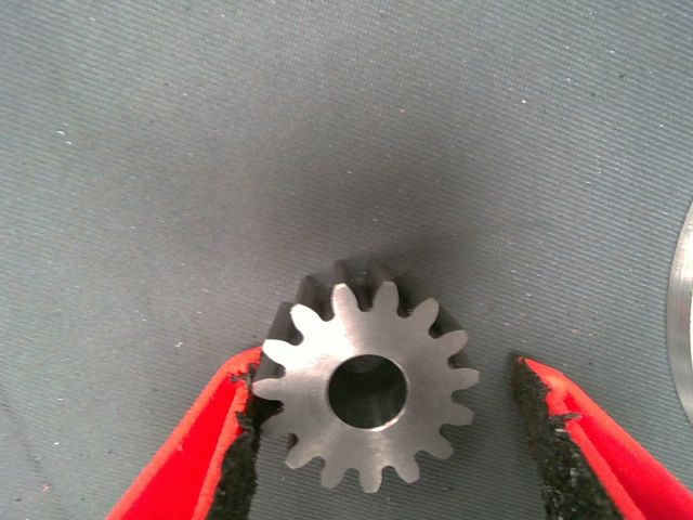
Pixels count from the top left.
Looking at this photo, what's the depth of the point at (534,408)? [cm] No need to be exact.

From the lens, the point at (534,408) is about 9 cm away.

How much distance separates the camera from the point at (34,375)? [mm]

Along the camera's viewing axis, the point at (34,375) is 96 mm out.

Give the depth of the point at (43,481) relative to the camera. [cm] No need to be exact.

From where the picture was taken, the point at (43,481) is about 10 cm away.

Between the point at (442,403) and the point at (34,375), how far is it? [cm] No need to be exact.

The point at (34,375) and the point at (442,403) sit about 9 cm from each other.

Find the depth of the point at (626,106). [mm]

The point at (626,106) lies at roughly 94 mm from the camera.

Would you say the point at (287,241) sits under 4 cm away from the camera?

No

